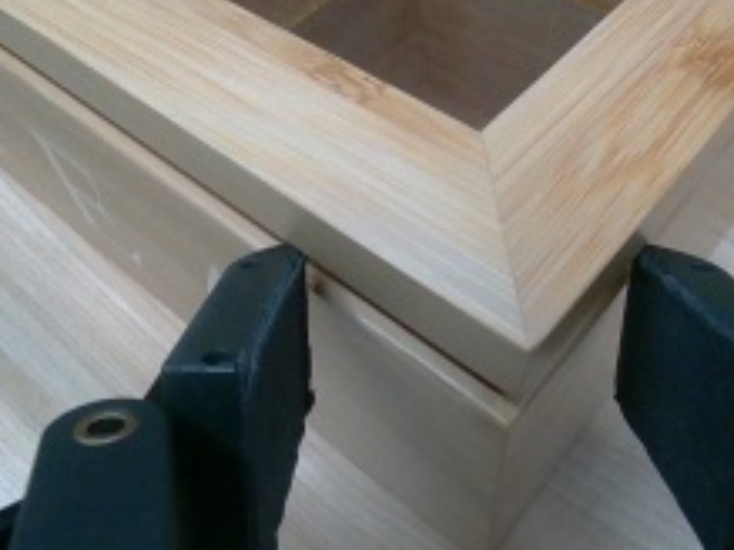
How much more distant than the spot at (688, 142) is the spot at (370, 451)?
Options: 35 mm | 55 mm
55 mm
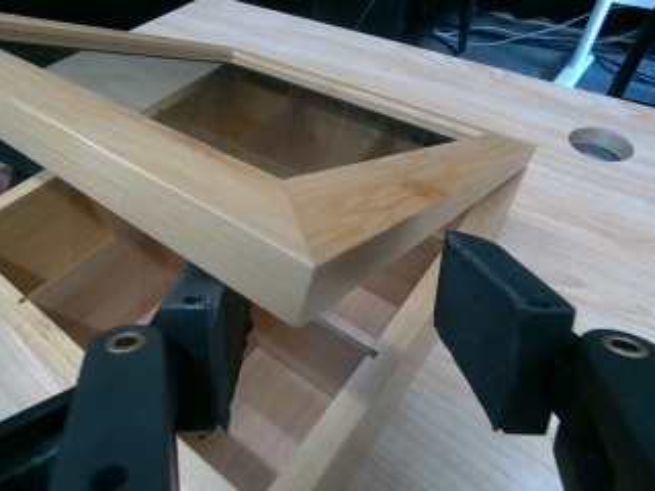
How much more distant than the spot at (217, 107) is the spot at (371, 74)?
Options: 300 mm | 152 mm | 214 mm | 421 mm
152 mm
